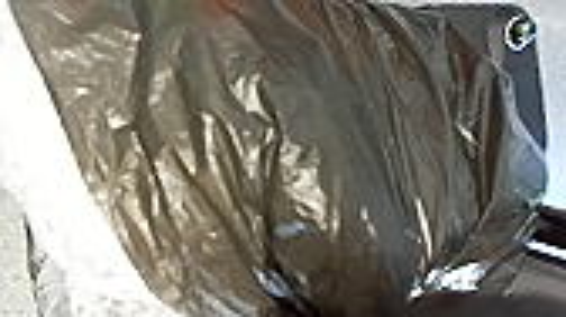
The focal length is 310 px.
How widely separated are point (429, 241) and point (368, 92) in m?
0.07

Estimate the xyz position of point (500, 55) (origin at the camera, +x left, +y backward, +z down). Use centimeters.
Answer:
(-33.9, -47.7, -16.0)

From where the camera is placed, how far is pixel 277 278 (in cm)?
12.4

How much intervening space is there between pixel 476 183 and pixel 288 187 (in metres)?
0.09

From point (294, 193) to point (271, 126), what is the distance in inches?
1.12

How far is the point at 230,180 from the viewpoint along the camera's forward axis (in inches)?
4.81

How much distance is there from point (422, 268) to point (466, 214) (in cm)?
3.3

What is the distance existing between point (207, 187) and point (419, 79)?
10.5cm

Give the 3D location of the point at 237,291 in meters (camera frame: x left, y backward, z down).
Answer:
(0.019, -0.125, 0.055)

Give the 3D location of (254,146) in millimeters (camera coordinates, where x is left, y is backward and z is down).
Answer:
(12, -123, -5)

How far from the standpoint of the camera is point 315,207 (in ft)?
0.39

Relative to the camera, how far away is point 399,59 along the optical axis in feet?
0.46

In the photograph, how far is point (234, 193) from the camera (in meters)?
0.12

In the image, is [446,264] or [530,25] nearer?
[446,264]

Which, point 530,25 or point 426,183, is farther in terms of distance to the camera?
point 530,25

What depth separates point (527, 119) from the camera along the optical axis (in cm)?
51.7

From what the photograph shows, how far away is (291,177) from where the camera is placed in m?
0.12

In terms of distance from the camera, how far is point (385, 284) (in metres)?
0.12

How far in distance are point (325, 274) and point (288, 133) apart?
0.189 feet

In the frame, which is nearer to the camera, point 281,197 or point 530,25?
point 281,197

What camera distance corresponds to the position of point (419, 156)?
5.01 inches
